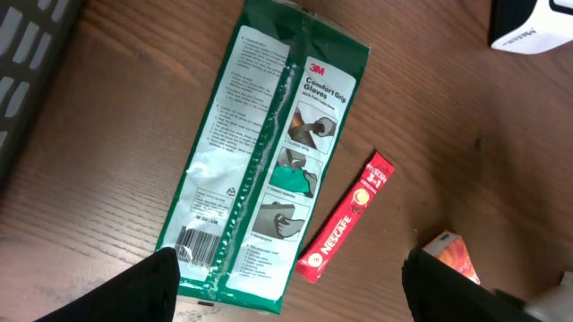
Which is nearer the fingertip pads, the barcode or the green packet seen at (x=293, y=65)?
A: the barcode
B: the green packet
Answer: A
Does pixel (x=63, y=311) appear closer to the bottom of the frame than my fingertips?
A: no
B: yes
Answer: B
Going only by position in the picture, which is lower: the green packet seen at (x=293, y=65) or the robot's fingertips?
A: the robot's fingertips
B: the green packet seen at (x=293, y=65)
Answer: A
